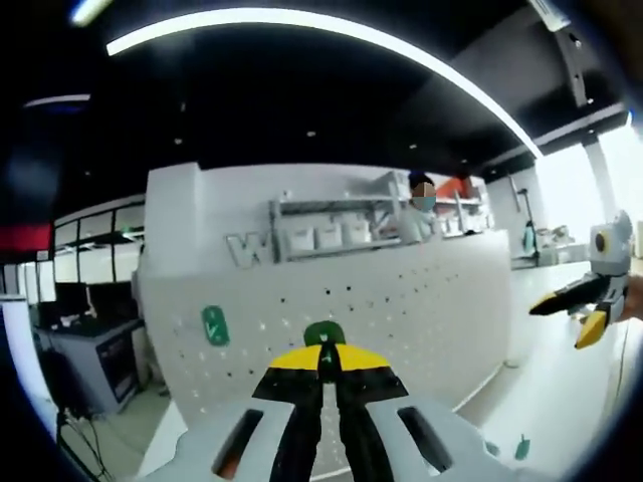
Q1. Which of the spot at pixel <291, 165> and the spot at pixel <195, 373> is at the greater distance from the camera?
A1. spot at pixel <291, 165>

Q2. Please determine how far apart the spot at pixel <241, 229> and the spot at pixel <195, 373> are. [metres] Number only.
A2. 2.52

Q3. State how much farther from the camera the spot at pixel <362, 174> is than the spot at pixel <267, 229>. [metres] Number only.
A3. 0.48

